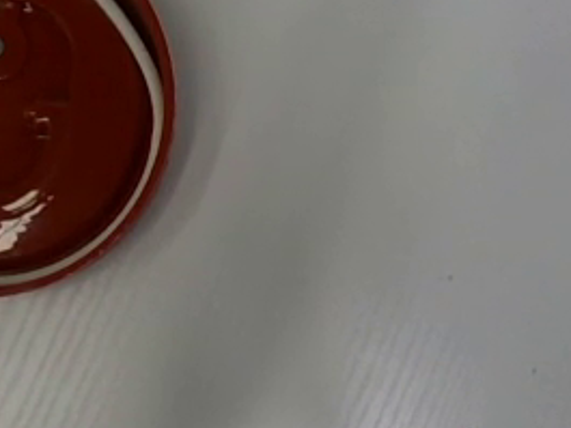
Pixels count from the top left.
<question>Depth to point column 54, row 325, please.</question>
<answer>about 26cm</answer>
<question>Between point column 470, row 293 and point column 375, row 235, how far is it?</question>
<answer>about 4cm</answer>
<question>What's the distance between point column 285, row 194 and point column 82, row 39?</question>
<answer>about 8cm</answer>
